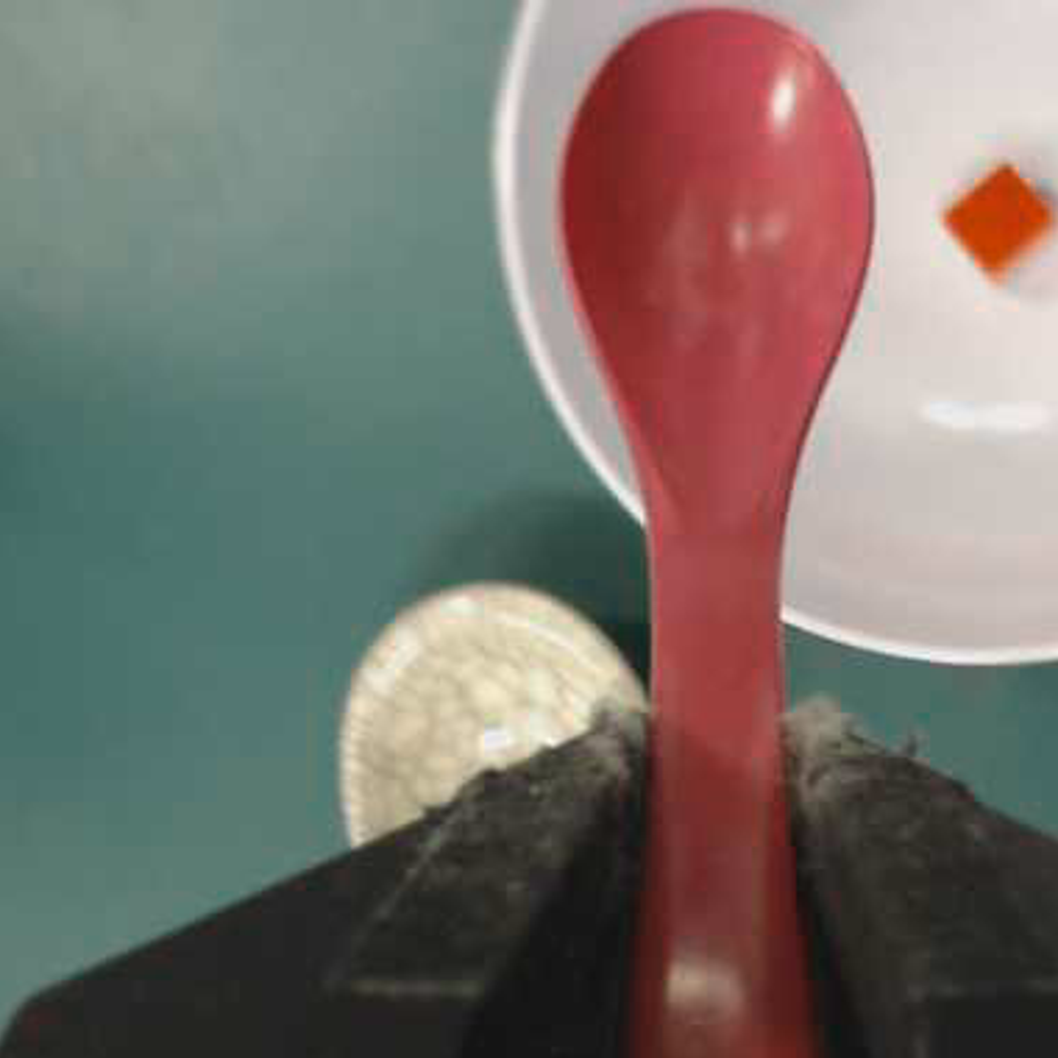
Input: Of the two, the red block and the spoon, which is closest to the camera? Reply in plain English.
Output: Should be the spoon.
